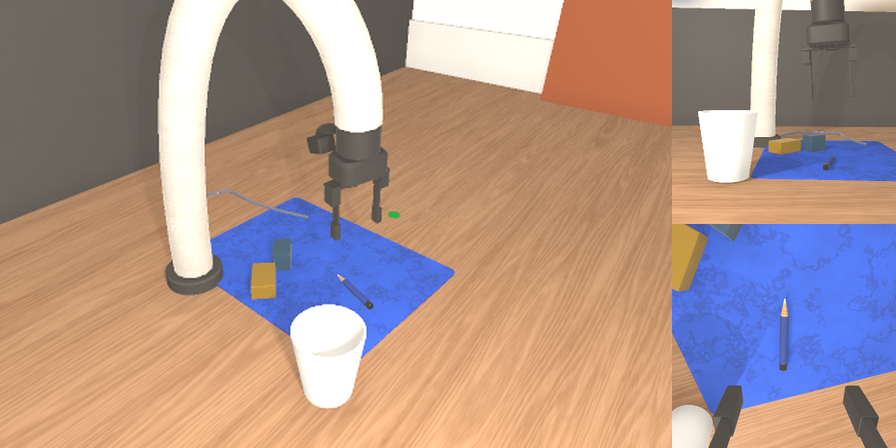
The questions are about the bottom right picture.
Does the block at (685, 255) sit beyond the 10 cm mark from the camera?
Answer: yes
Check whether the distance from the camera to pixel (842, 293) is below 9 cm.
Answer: no
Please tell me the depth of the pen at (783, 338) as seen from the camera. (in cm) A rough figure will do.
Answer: 22
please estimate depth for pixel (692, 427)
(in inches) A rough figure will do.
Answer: 8
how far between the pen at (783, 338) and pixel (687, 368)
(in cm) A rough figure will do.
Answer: 14
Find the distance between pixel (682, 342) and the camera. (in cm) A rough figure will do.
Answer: 22
